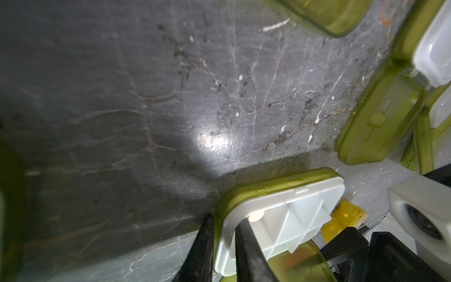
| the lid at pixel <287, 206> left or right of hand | right |
